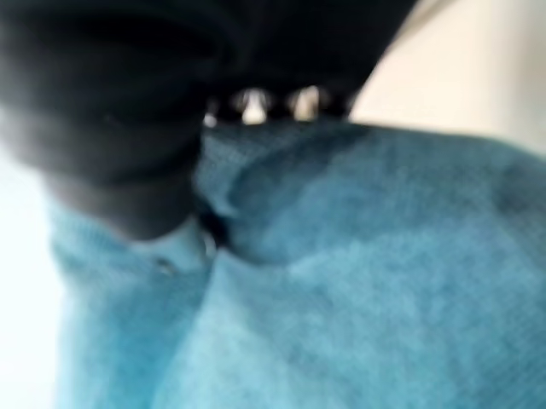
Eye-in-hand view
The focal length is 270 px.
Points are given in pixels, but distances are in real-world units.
Query: What's the length of the vector from the spot at pixel x=60, y=225 to the spot at pixel x=324, y=227? Tell me briefly.
Result: Roughly 8.5 centimeters in a straight line.
Query: Distance between the spot at pixel x=473, y=310 and the spot at pixel x=137, y=79 please
Answer in a sentence.
Result: They're about 8.9 centimeters apart.
Query: Work out how far the spot at pixel x=324, y=227 is from the camera's viewpoint. Tell me briefly.
Result: Somewhere near 8.3 centimeters.
Query: Is the spot at pixel x=60, y=225 set back farther from the camera than the spot at pixel x=473, y=310? Reply YES or NO.
Result: YES
